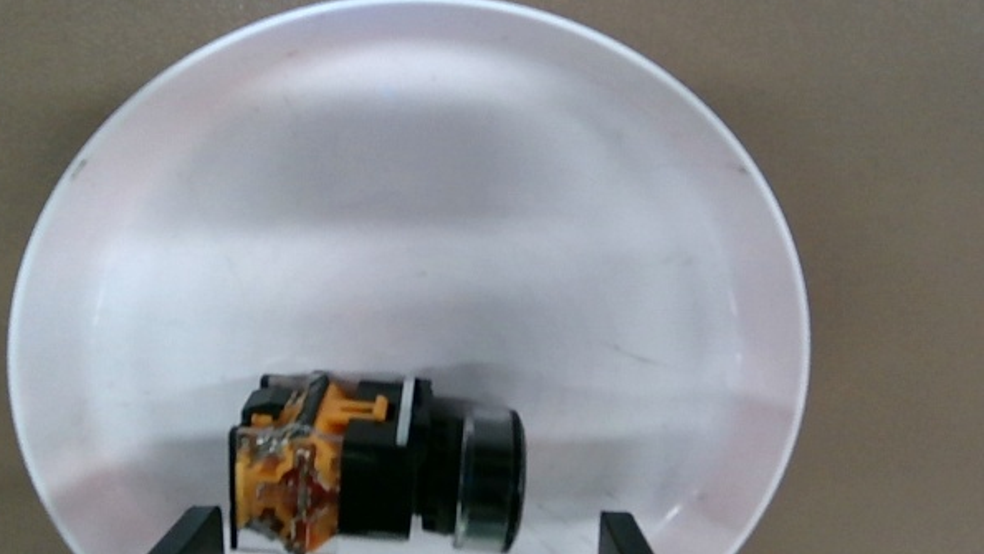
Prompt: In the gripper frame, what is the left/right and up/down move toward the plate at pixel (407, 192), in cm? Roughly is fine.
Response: 0 cm to the left, 8 cm up.

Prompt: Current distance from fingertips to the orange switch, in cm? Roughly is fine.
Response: Around 3 cm.

